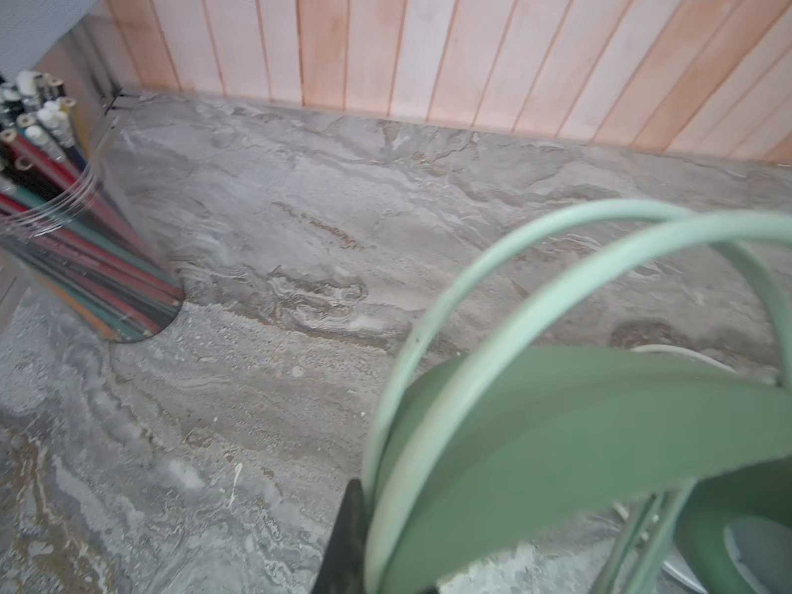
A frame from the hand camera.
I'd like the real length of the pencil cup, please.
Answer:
about 15.3 centimetres
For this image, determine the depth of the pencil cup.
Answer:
about 21.8 centimetres
